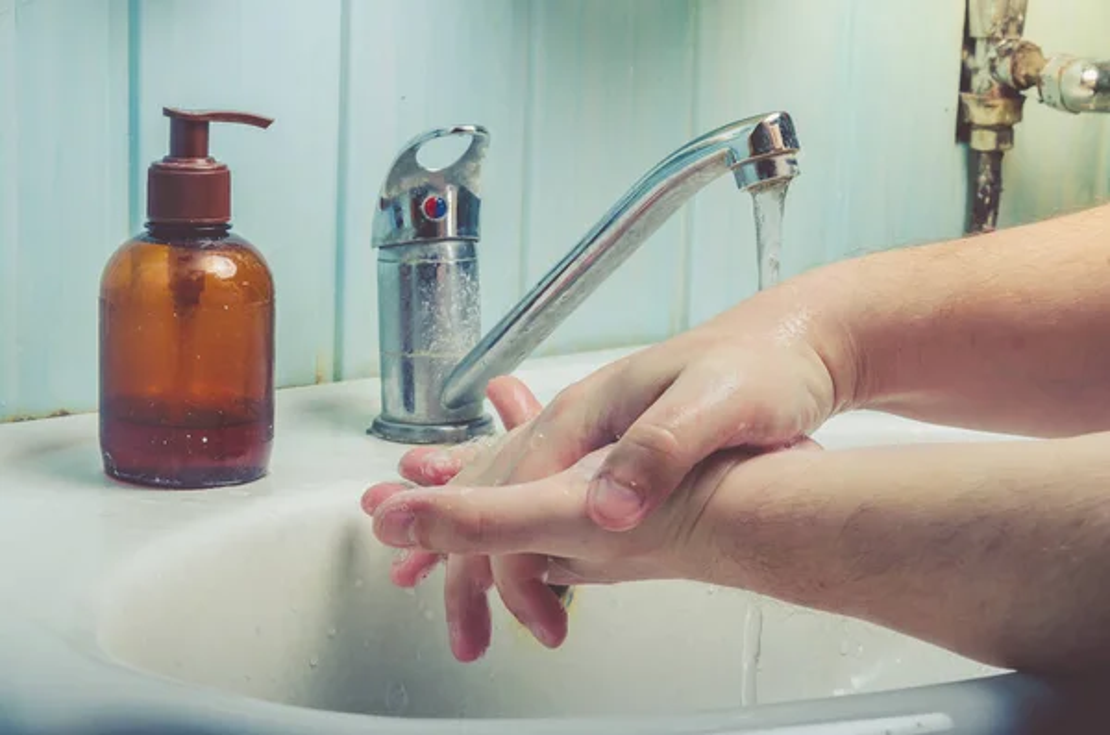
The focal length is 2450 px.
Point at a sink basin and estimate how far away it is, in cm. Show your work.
Position in the image: (402, 660)
Edge pixels: (106, 615), (986, 667)
Size in the image = √((986 - 106)² + (667 - 615)²) = 882 px
Physical size ≈ 37.0 cm
Distance = focal length · physical size / size in the image = 2450 · 37.0 / 882 = 102.8 cm
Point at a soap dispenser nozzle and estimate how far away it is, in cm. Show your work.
Position in the image: (193, 171)
Edge pixels: (172, 223), (217, 112)
Size in the image = √((217 - 172)² + (223 - 112)²) = 120 px
Physical size ≈ 4.8 cm
Distance = focal length · physical size / size in the image = 2450 · 4.8 / 120 = 98.0 cm
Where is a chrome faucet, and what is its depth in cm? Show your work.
Position in the image: (450, 269)
Edge pixels: (383, 347), (783, 113)
Size in the image = √((783 - 383)² + (347 - 113)²) = 463 px
Physical size ≈ 20.5 cm
Distance = focal length · physical size / size in the image = 2450 · 20.5 / 463 = 108.5 cm
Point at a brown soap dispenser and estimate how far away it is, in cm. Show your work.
Position in the image: (185, 330)
Edge pixels: (182, 485), (193, 112)
Size in the image = √((193 - 182)² + (485 - 112)²) = 373 px
Physical size ≈ 15.2 cm
Distance = focal length · physical size / size in the image = 2450 · 15.2 / 373 = 99.8 cm
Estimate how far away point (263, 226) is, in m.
1.141
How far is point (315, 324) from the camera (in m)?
1.180
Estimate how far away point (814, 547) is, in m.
0.809
